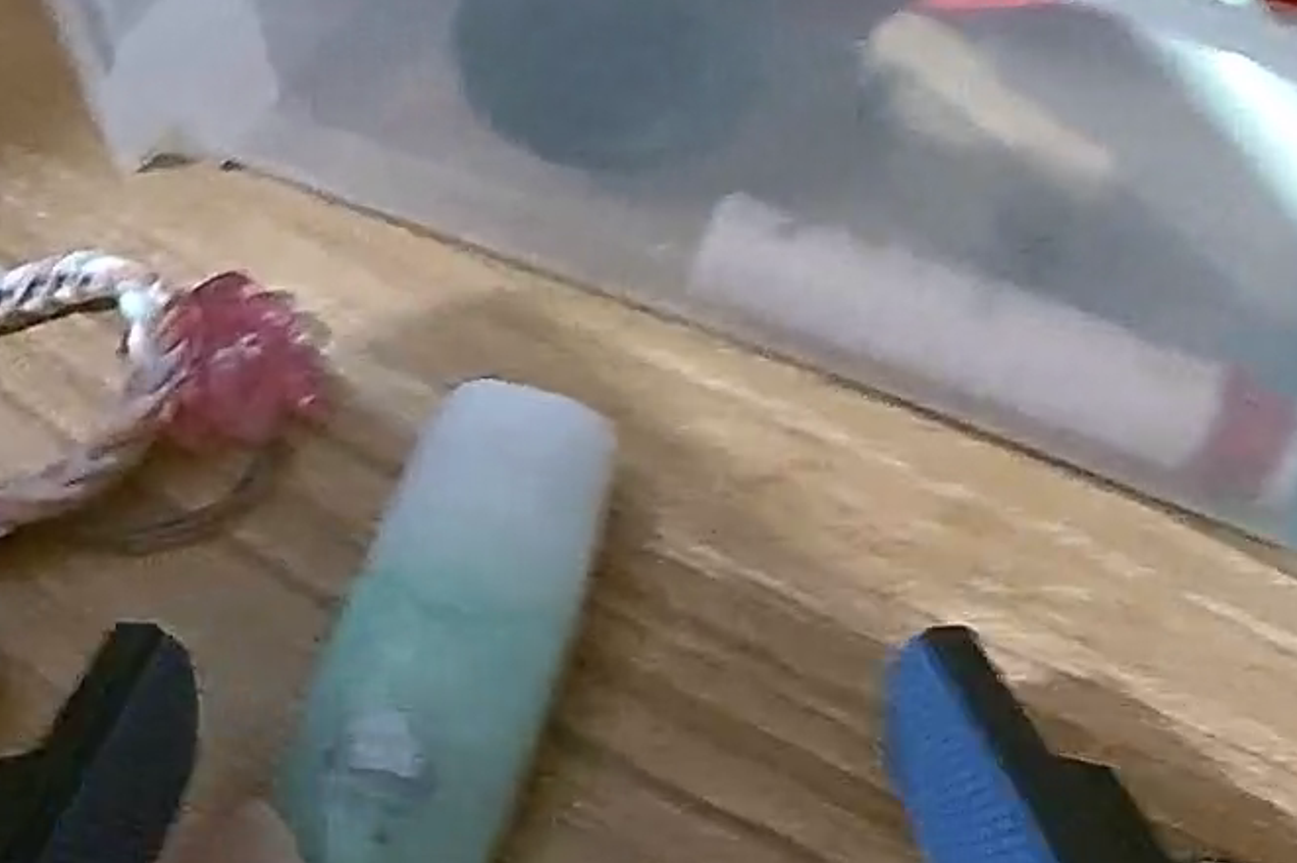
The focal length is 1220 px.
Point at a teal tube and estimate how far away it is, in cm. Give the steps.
Location: (450, 673)
Opposite edges: (321, 639), (548, 718)
Apparent span = sqrt((548 - 321)**2 + (718 - 639)**2) = 240 px
Physical span ~ 2.6 cm
Distance from the camera = focal length * physical span / apparent span = 1220 * 2.6 / 240 = 13.2 cm
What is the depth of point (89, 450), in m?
0.148
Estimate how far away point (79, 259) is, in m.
0.166
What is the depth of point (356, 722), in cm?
12.1
